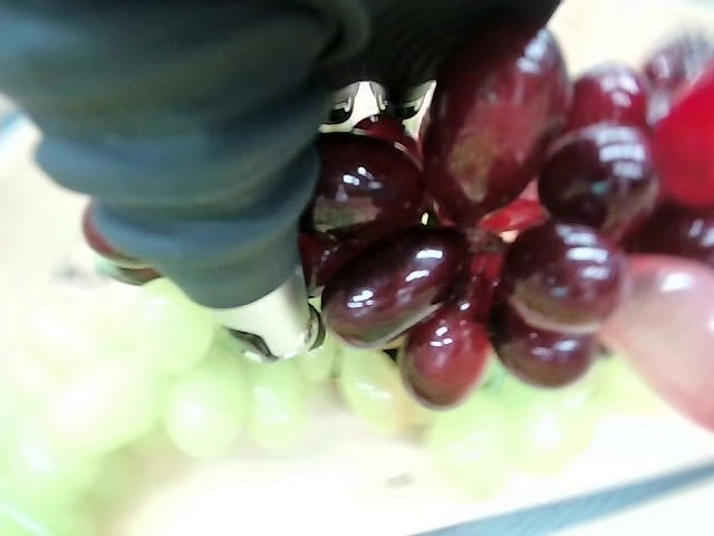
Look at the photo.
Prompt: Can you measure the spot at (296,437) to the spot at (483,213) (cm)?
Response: It comes to 9.1 cm.

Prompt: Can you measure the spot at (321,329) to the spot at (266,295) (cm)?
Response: It comes to 3.0 cm.

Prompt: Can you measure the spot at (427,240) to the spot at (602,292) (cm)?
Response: It comes to 3.3 cm.

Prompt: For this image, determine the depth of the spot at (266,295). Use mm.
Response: Its depth is about 71 mm.

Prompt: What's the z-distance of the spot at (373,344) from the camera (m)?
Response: Looks like 0.086 m.

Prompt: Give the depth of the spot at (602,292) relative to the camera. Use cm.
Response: Around 6.4 cm.

